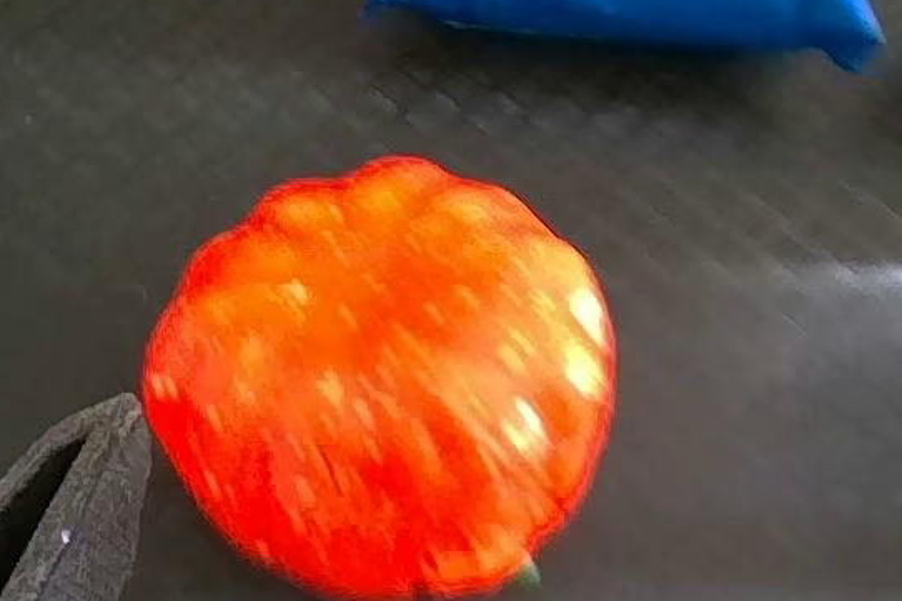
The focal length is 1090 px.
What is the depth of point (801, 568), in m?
0.223
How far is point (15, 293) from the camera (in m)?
0.229
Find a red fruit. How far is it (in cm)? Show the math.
Position in the image: (376, 360)
Edges: (183, 277), (588, 480)
Size in pixels = √((588 - 183)² + (480 - 277)²) = 453 px
True size ≈ 7.5 cm
Depth = focal length × true size / size in pixels = 1090 × 7.5 / 453 = 18.0 cm
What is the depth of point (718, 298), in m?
0.242
